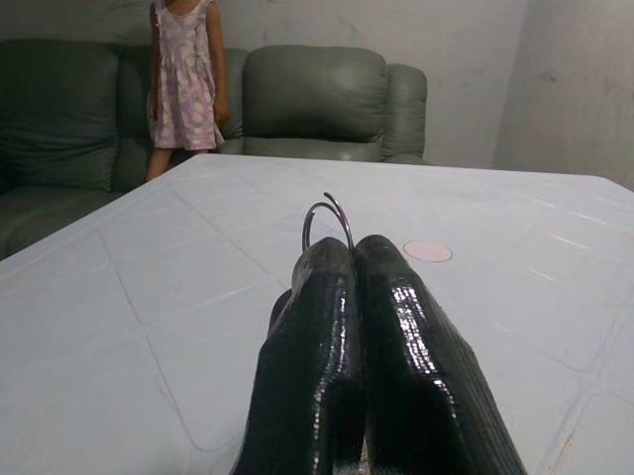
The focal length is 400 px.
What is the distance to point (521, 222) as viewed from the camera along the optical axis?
0.493 m

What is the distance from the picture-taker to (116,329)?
0.267m

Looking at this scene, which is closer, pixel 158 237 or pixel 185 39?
pixel 158 237

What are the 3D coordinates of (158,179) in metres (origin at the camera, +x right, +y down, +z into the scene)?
(-0.238, -0.082, 0.613)

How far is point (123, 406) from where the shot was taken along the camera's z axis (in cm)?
20.8

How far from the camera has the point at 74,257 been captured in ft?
1.173

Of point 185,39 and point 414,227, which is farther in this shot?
point 185,39

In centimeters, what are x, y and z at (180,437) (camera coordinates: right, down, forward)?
(-6.4, 9.7, 19.2)

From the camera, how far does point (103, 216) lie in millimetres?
456

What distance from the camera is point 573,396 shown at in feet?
0.748

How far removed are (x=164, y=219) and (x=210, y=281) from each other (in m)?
0.161

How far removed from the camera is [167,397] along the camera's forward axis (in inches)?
8.47

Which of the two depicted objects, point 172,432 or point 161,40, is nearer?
point 172,432

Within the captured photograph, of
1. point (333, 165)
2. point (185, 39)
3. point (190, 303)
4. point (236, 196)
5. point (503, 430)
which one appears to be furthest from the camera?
point (185, 39)

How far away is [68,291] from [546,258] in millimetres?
425

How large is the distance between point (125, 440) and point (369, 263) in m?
0.174

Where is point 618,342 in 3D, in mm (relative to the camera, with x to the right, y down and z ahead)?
(207, 75, 276)

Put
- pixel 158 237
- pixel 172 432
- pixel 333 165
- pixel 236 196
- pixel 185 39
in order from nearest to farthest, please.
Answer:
pixel 172 432
pixel 158 237
pixel 236 196
pixel 333 165
pixel 185 39

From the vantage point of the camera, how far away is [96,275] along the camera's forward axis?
33.1 centimetres

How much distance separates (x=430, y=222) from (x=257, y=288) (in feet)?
0.813

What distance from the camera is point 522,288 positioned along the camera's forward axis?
0.341 meters

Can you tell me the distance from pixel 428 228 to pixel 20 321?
0.383 meters

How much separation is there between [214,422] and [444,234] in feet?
1.067
